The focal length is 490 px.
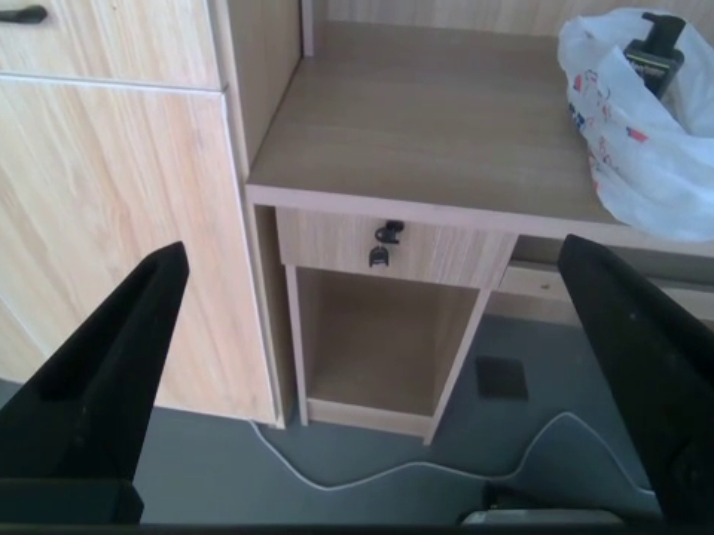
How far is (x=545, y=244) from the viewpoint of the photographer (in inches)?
23.90

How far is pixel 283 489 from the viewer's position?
973 millimetres

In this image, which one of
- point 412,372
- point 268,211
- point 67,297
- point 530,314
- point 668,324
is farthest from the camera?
point 530,314

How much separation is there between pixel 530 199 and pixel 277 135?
1.025 feet

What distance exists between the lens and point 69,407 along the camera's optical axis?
0.075 m

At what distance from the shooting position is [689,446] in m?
0.084

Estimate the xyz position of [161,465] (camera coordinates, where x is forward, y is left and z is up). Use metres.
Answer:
(0.982, 0.411, -0.419)

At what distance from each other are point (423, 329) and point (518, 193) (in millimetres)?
582

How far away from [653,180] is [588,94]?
13.5 centimetres

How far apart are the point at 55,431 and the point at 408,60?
777mm

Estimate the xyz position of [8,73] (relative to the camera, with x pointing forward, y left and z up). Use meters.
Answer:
(0.464, 0.350, 0.195)

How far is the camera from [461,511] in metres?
0.973

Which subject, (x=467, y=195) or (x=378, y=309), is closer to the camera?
(x=467, y=195)

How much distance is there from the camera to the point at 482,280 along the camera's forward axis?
63.9cm

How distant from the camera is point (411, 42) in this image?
0.793m

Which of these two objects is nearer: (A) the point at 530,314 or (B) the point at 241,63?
(B) the point at 241,63

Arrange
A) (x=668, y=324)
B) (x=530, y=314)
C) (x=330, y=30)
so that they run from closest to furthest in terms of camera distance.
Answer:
1. (x=668, y=324)
2. (x=330, y=30)
3. (x=530, y=314)

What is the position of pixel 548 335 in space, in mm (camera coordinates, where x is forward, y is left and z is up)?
(1237, -477, -172)

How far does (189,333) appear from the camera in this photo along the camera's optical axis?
769 millimetres

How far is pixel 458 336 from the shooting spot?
0.791m

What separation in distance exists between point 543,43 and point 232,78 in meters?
0.576

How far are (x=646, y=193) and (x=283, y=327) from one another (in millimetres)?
551
